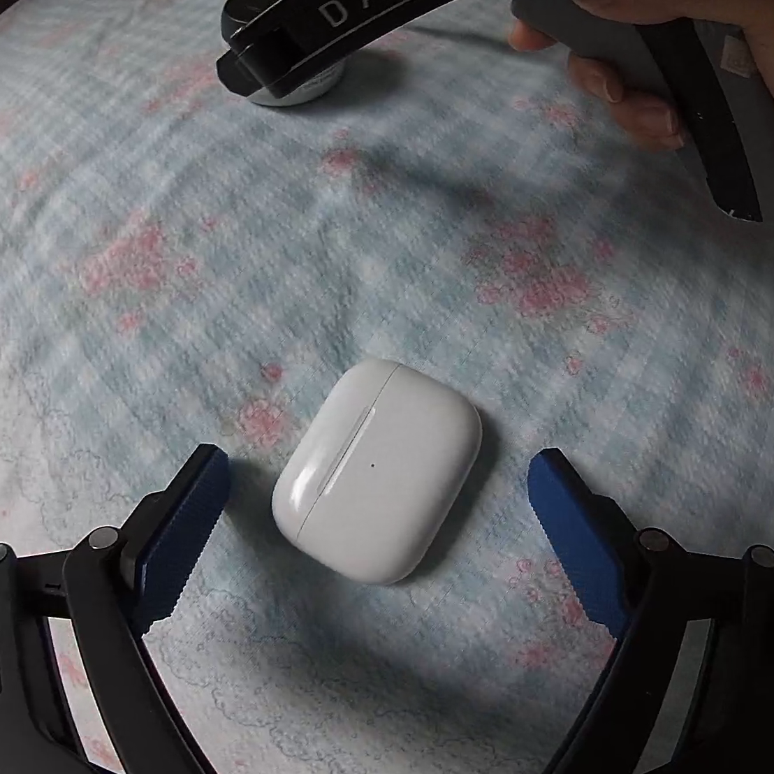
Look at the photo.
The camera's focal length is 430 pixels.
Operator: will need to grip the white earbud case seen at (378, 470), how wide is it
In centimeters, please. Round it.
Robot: 5 cm
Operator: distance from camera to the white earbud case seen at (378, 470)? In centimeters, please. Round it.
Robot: 12 cm
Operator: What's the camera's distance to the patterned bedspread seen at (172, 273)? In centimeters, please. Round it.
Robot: 16 cm
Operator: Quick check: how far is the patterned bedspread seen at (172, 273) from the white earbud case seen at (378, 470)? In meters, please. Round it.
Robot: 0.12 m
